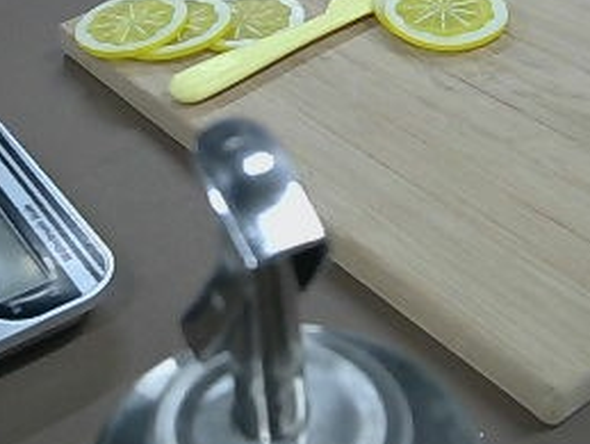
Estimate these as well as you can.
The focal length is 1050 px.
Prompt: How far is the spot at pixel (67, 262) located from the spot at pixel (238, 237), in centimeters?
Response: 28.4 centimeters

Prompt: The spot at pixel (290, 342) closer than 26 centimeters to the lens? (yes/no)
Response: yes

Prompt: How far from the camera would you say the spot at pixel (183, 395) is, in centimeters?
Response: 13.6 centimeters

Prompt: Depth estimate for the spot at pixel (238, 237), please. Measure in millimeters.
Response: 110 millimeters

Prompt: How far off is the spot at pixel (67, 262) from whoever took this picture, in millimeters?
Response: 383 millimeters

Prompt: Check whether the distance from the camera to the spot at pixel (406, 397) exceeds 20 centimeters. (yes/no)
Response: no

